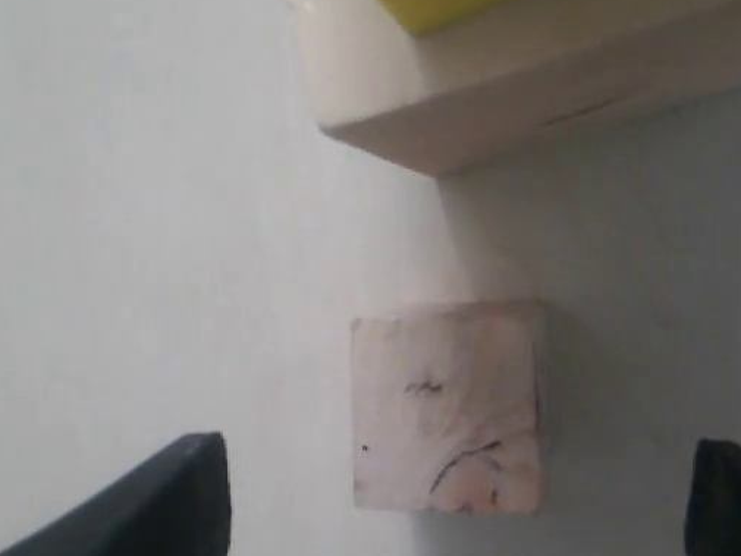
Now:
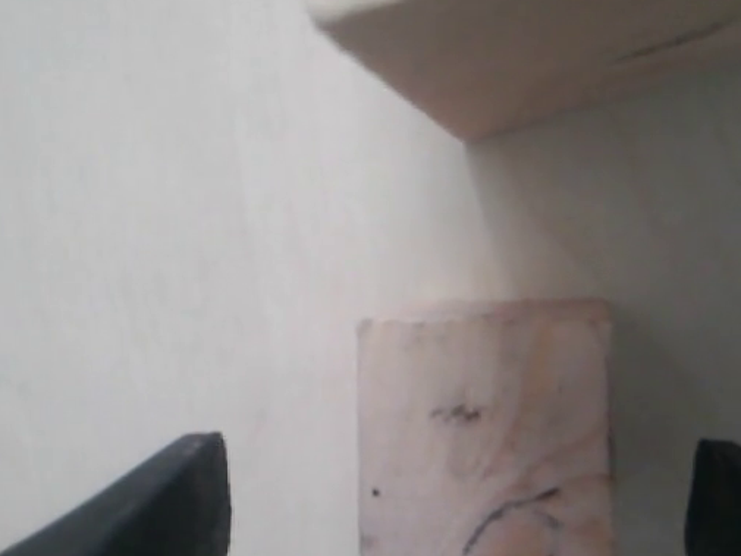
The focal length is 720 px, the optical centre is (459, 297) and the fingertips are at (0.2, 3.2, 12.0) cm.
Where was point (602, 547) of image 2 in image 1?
[532, 483]
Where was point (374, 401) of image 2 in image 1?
[363, 379]
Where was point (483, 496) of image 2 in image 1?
[444, 449]
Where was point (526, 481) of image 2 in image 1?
[475, 437]
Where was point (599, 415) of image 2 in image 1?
[528, 386]
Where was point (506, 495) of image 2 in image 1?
[461, 447]
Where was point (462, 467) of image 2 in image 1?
[429, 427]
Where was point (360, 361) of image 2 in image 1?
[352, 350]
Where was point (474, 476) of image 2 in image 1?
[438, 433]
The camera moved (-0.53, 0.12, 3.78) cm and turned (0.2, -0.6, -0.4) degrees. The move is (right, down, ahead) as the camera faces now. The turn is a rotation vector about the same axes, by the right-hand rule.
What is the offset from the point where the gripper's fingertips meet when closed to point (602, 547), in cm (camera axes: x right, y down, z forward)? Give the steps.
Match in image 1: (532, 483)
Lens distortion: small
With the camera's turn undone = (532, 483) rotated by (-0.2, 0.6, 0.4) degrees = (538, 486)
Parallax in x = 538 − 602 = -64 px
Pixels from centre = 538 − 459 = 79 px
Depth = (focal length × move right − pixels from centre × move ahead) ÷ parallax = (720 × (-0.53) − 79 × 3.78) ÷ (-64) = (-381.6 − 298.62) ÷ (-64) = -680.22 ÷ (-64) = 10.6 cm
Right of the camera = (x − centre x) × depth ÷ focal length = (602 − 459) × 10.6 ÷ 720 = 2.1 cm
Down from the camera = (y − centre y) × depth ÷ focal length = (547 − 297) × 10.6 ÷ 720 = 3.7 cm
From the fingertips = (right, down, depth) − fingertips = (2.1, 3.7, 10.6) − (0.2, 3.2, 12.0) = (1.9, 0.5, -1.4) cm
Between the fingers? yes
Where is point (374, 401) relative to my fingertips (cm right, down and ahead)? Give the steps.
Match in image 1: (363, 379)
Lens distortion: small
With the camera's turn undone = (363, 379) rotated by (-0.2, 0.6, 0.4) degrees = (370, 381)
Parallax in y = 381 − 401 = -20 px
Pixels from centre = 381 − 297 = 84 px
Depth = (focal length × move down − pixels from centre × move ahead) ÷ parallax = (720 × 0.12 − 84 × 3.78) ÷ (-20) = (86.4 − 317.52) ÷ (-20) = -231.12 ÷ (-20) = 11.6 cm
Right of the camera = (x − centre x) × depth ÷ focal length = (374 − 459) × 11.6 ÷ 720 = -1.4 cm
Down from the camera = (y − centre y) × depth ÷ focal length = (401 − 297) × 11.6 ÷ 720 = 1.7 cm
From the fingertips = (right, down, depth) − fingertips = (-1.4, 1.7, 11.6) − (0.2, 3.2, 12.0) = (-1.6, -1.5, -0.4) cm
Between the fingers? maybe
